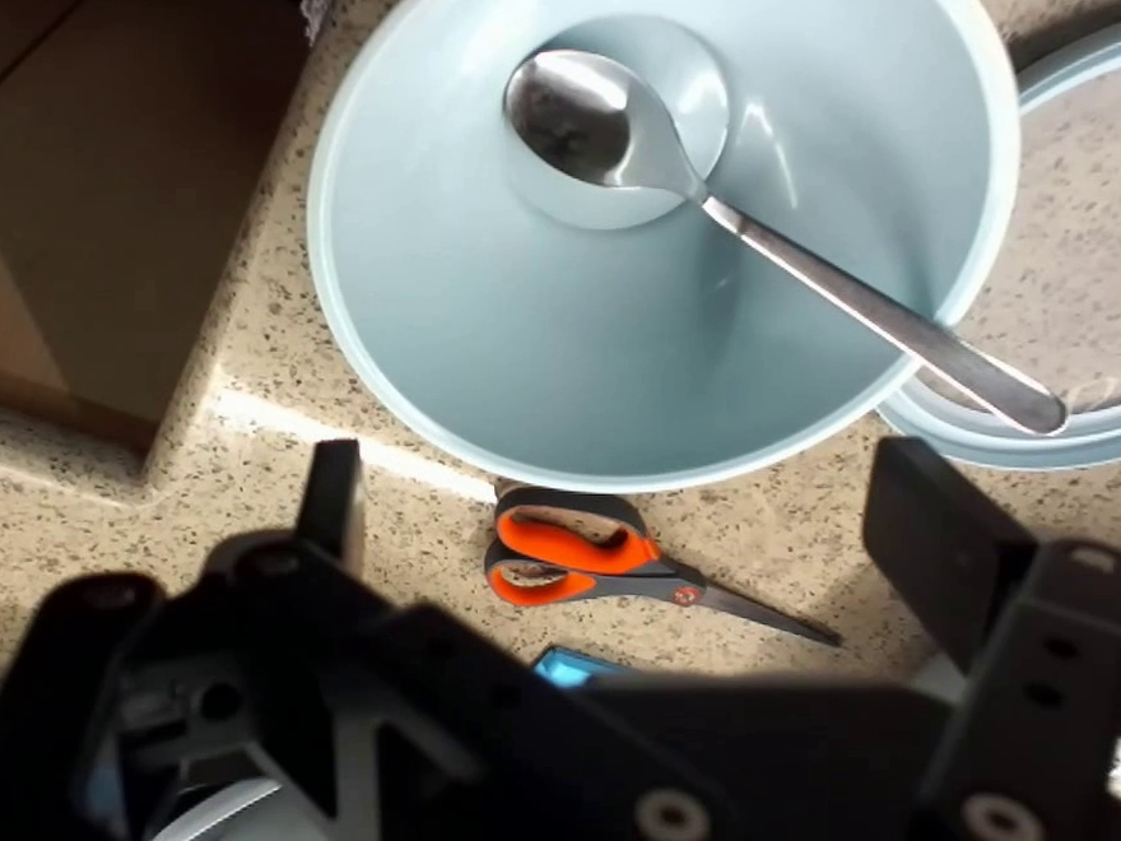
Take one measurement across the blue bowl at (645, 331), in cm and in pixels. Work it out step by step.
True size: about 19.4 cm
Edges: (306, 208), (1010, 208)
Size in pixels = 1010 - 306 = 704 px
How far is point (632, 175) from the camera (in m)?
0.318
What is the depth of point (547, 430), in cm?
33.7
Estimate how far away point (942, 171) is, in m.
0.268
